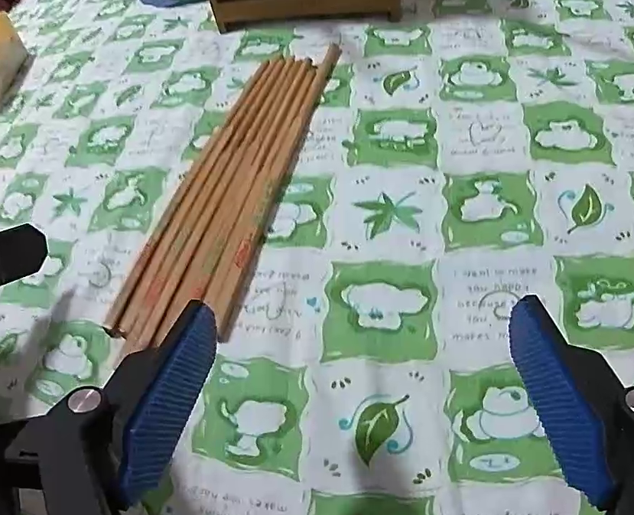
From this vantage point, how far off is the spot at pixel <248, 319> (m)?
About 0.193 m from the camera.
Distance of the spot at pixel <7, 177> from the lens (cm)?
Approximately 28.0 cm.
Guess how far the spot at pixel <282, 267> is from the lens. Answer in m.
That's 0.203 m.
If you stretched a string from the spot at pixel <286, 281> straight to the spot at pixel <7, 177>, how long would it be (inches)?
The distance is about 9.1 in.
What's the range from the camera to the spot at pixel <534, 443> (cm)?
Looks like 14.2 cm.
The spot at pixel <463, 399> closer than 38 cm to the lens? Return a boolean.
True
